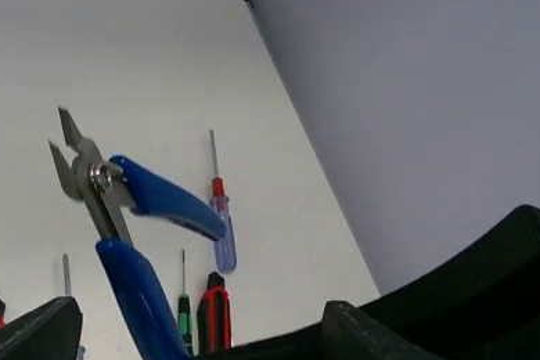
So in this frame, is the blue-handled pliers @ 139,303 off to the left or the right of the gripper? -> Left
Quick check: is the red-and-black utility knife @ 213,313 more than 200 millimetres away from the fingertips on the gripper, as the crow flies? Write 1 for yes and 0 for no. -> 1
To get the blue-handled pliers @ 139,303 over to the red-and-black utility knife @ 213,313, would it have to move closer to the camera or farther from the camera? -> Farther
